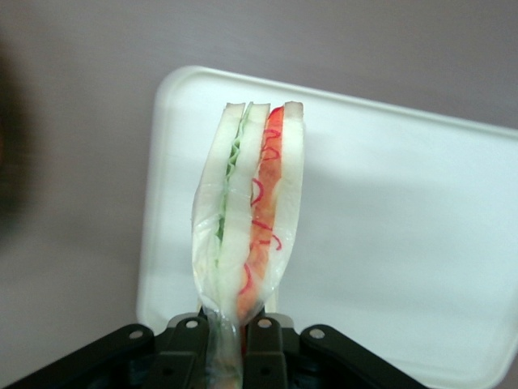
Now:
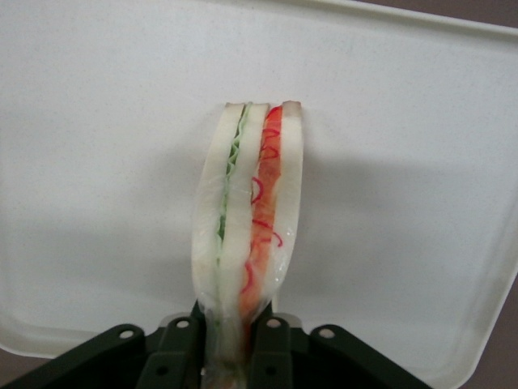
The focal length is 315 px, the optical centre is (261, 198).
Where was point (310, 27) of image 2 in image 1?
[407, 128]
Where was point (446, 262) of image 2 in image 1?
[488, 292]
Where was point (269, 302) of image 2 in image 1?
on the gripper
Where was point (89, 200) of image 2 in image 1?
hidden
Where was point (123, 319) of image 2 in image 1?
hidden
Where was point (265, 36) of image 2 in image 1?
[376, 132]
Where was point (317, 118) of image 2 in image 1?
[405, 187]
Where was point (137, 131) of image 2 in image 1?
hidden
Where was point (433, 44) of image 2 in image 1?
[490, 143]
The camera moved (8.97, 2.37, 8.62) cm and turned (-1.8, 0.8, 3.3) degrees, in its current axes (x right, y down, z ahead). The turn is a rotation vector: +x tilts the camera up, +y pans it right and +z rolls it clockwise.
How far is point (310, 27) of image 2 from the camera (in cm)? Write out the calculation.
In image 1: (407, 128)
Lens distortion: small
With the camera's turn undone = (407, 128) rotated by (1.8, -0.8, -3.3) degrees = (398, 110)
Parallax in x = 398 - 310 = 88 px
Pixels from centre = 398 - 261 = 137 px
Depth = (focal length * move right - pixels from centre * move ahead) / parallax = (315 * 8.97 - 137 * 8.62) / 88 = (2825.55 - 1180.94) / 88 = 1644.61 / 88 = 18.7 cm
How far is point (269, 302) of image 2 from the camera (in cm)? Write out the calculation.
In image 1: it moves with the camera, so can't triangulate
Depth by eye ≈ 13.2 cm
